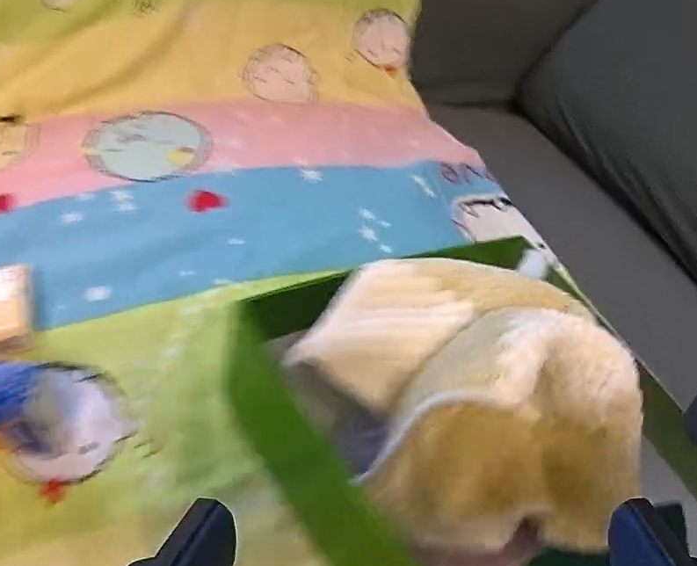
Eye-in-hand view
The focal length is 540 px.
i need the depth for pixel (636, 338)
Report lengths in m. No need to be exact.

0.44

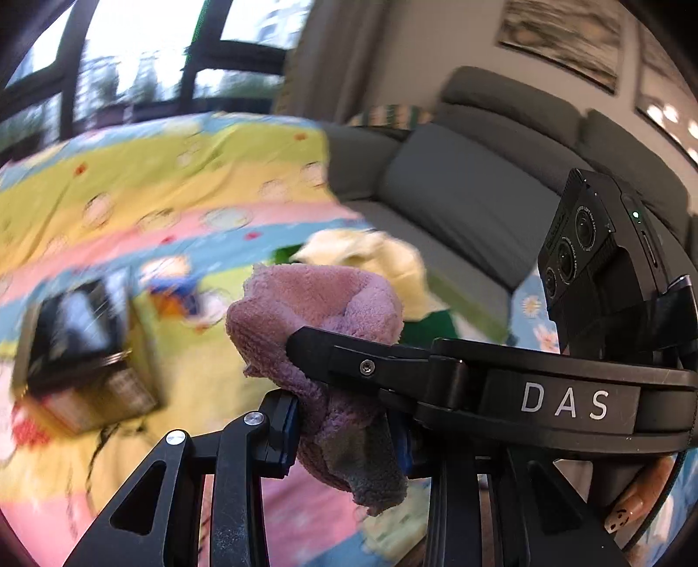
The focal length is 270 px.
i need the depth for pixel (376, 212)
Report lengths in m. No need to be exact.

0.78

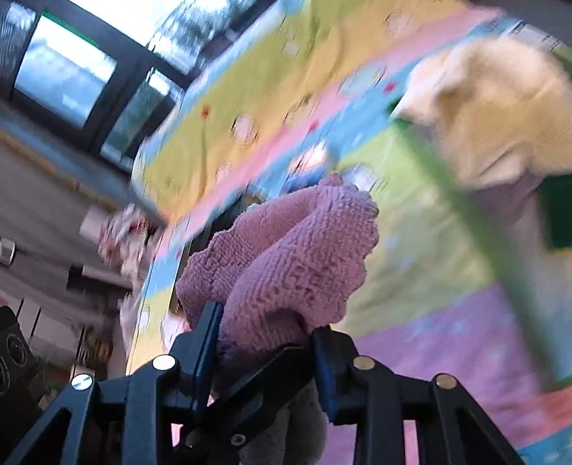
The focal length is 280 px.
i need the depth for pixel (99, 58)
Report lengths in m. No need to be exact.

0.96

